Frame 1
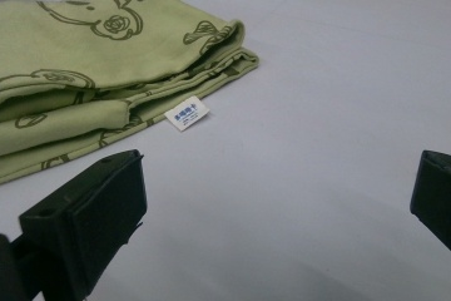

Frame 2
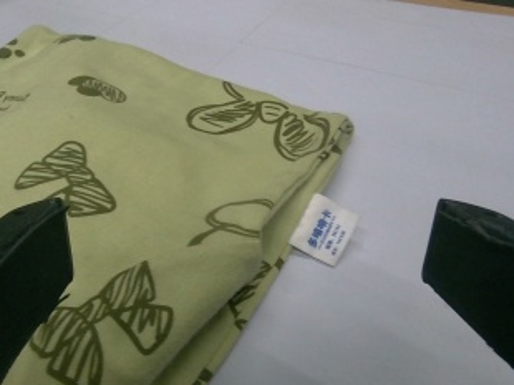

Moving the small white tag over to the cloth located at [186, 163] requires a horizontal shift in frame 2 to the left.
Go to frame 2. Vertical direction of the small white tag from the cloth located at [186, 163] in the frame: down
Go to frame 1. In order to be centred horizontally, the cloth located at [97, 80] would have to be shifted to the right.
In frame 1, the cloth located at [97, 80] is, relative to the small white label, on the left.
